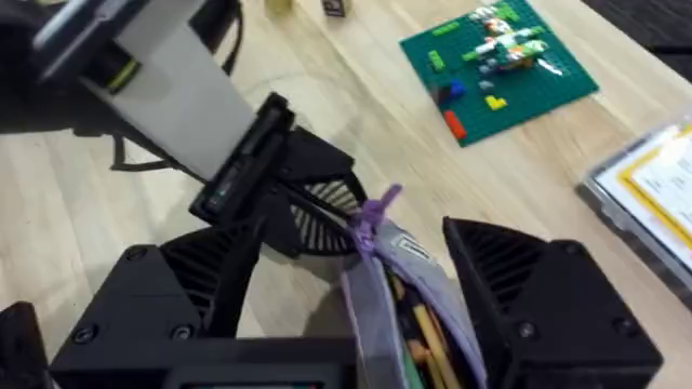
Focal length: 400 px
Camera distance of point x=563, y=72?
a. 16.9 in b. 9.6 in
a
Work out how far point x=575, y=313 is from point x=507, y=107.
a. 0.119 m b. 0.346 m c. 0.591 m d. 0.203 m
b
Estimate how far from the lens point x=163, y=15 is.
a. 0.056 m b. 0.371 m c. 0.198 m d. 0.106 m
c
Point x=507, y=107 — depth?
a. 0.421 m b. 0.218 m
a
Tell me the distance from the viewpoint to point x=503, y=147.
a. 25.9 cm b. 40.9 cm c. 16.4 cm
b
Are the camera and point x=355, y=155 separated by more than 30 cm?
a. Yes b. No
a
